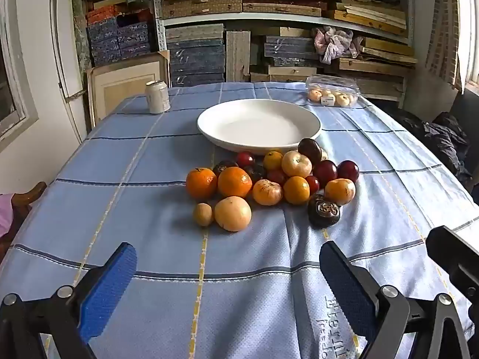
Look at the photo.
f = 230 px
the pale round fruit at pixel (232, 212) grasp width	0.045 m
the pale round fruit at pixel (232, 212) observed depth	0.270 m
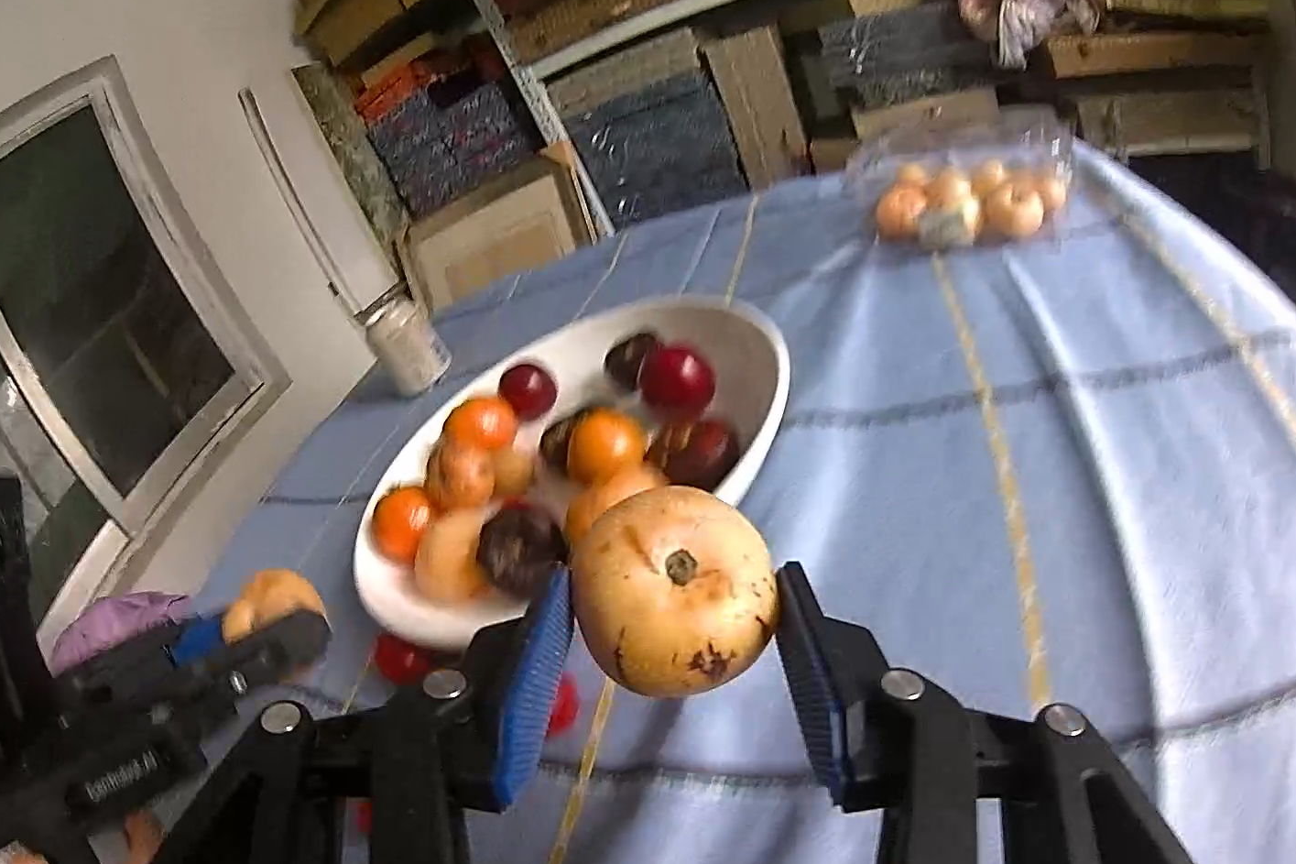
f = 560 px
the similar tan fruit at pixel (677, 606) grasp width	0.042 m
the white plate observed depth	0.309 m
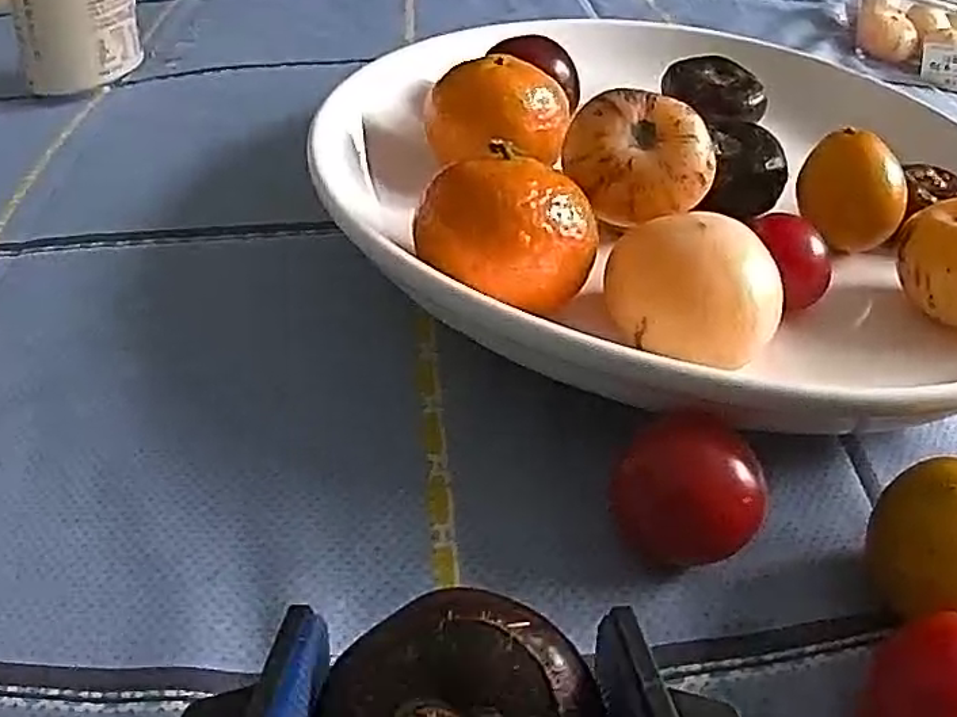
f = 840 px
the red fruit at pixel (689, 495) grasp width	0.032 m
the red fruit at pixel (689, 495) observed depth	0.161 m
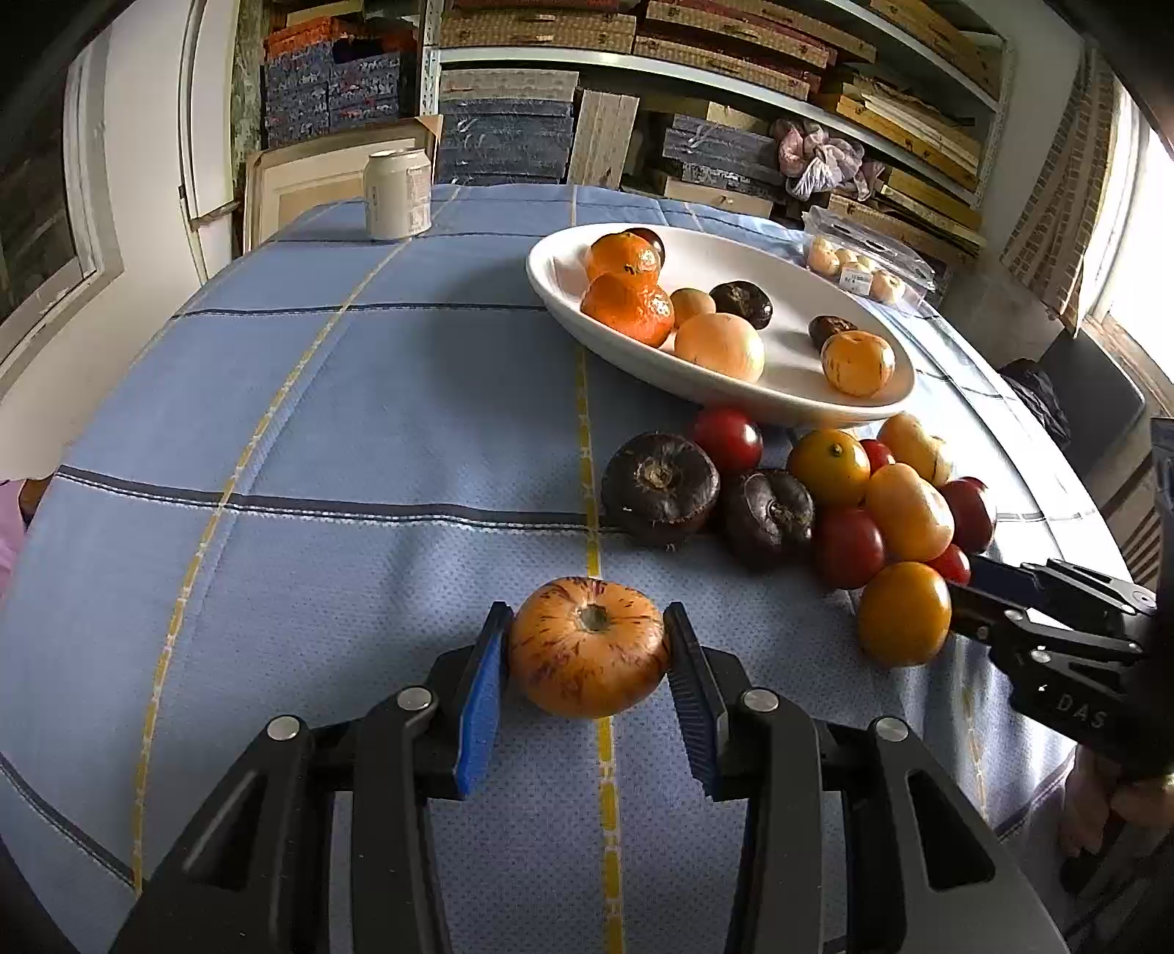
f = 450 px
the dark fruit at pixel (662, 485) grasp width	0.040 m
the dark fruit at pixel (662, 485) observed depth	0.156 m
